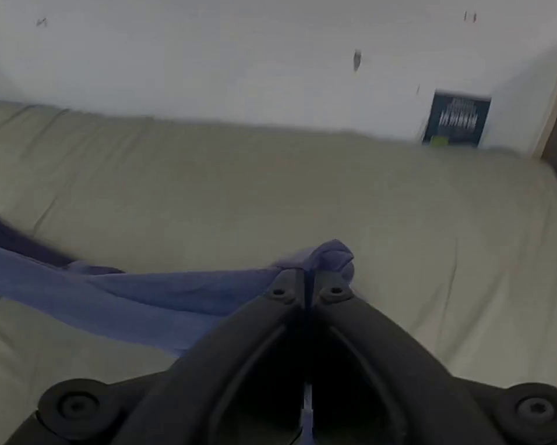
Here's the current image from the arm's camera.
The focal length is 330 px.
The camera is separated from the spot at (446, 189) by 65 cm.
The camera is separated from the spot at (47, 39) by 72 cm.
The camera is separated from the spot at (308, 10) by 62 cm.
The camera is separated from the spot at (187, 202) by 65 cm.
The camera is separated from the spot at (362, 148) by 77 cm.
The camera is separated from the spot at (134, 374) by 42 cm.
